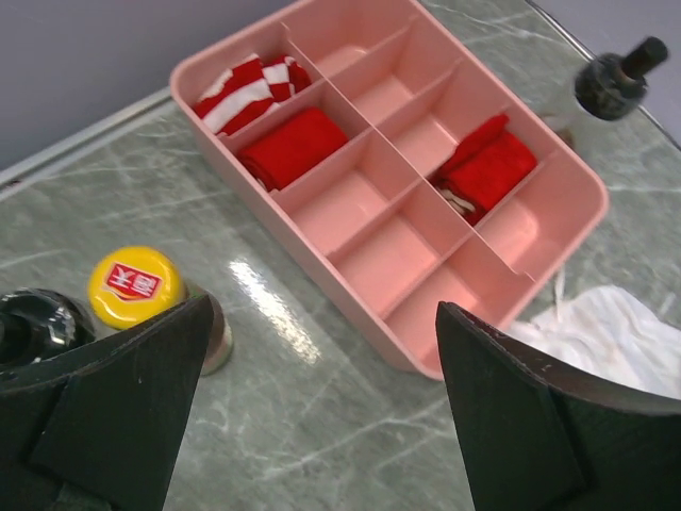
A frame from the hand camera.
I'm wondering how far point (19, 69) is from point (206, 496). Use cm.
Approx. 35.4 centimeters
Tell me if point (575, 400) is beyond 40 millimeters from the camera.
Yep
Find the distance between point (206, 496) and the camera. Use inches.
Approx. 11.8 inches
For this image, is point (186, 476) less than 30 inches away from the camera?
Yep
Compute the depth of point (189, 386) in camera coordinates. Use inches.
Approx. 5.1 inches
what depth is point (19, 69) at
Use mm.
Approx. 320 millimeters
